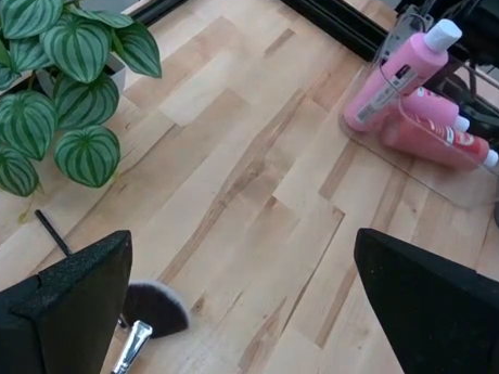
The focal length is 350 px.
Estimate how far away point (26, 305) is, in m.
0.063
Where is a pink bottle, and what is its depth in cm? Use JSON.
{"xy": [418, 60], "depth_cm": 38.1}
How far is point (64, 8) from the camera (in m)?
0.286
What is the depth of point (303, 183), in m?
0.434
